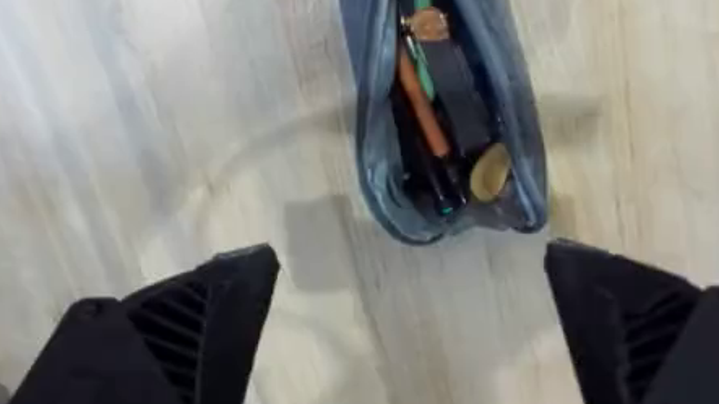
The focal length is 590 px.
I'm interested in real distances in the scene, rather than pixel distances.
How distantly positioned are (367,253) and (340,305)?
42 millimetres

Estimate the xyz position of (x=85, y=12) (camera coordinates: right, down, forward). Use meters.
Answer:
(-0.163, -0.114, 0.373)

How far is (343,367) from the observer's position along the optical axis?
417 mm

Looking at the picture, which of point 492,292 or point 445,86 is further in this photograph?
point 492,292

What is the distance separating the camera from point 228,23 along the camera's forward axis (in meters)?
0.371

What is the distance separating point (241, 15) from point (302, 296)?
0.604 ft

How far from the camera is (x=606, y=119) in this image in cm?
37.3

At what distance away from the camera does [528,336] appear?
1.334 feet

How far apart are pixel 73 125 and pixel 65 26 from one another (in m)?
0.059

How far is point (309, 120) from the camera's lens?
382mm

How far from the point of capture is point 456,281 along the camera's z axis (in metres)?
0.400

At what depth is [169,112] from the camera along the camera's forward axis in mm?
384

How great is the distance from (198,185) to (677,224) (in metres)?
0.320

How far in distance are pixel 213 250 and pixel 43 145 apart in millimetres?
123

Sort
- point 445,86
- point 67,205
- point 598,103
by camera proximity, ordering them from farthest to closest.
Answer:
point 67,205 > point 598,103 > point 445,86

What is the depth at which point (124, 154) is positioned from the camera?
0.391 meters

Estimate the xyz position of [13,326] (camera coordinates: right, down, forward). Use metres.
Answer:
(-0.232, 0.085, 0.418)

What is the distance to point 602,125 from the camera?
37.4cm

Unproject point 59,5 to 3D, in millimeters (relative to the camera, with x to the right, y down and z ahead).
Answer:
(-178, -117, 373)

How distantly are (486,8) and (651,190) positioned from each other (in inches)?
7.23

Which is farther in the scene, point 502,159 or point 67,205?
point 67,205

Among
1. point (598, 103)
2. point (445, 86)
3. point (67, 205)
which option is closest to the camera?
point (445, 86)

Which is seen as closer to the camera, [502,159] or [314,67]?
[502,159]
